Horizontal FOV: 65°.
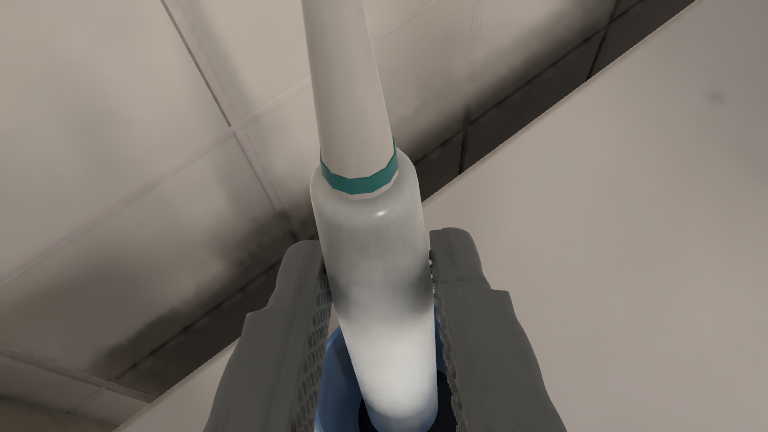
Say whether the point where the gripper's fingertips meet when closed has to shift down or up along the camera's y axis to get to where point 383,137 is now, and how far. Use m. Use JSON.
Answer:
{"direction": "up", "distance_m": 0.027}

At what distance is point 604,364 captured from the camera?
0.288 meters

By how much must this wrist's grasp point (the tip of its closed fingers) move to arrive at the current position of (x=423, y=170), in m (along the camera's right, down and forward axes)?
(0.031, -0.048, 0.295)

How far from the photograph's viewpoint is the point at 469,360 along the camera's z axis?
0.107 metres

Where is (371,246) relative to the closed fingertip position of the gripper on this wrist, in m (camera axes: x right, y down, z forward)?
(-0.002, -0.007, -0.045)

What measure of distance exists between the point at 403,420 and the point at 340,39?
157 mm

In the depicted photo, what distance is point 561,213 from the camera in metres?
0.322

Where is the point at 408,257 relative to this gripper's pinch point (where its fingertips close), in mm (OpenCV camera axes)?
(6, -4, -37)

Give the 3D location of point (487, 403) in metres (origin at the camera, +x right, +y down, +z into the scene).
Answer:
(0.016, 0.029, 0.095)

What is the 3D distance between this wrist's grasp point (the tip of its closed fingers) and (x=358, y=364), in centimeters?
3.3

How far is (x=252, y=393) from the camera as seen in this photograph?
10.2 cm

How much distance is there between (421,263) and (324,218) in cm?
3.0

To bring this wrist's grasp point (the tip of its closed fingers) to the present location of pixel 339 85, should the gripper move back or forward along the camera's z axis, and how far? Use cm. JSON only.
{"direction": "back", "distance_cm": 7.3}

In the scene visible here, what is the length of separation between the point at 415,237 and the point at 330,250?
0.72 inches

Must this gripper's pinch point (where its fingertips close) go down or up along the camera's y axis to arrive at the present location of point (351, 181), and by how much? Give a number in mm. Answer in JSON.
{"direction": "up", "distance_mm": 19}

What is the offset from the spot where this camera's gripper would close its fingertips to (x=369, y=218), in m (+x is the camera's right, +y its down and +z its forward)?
(-0.002, -0.012, -0.051)

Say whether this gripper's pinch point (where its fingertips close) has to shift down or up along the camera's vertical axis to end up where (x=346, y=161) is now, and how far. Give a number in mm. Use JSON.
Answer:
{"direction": "up", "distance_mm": 22}

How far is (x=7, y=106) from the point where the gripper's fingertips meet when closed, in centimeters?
13.7

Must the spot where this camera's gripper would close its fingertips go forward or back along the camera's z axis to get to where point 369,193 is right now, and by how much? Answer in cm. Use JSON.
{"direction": "back", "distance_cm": 5.3}

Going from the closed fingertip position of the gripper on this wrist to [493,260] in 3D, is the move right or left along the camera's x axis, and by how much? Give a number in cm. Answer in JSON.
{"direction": "right", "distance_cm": 5.8}
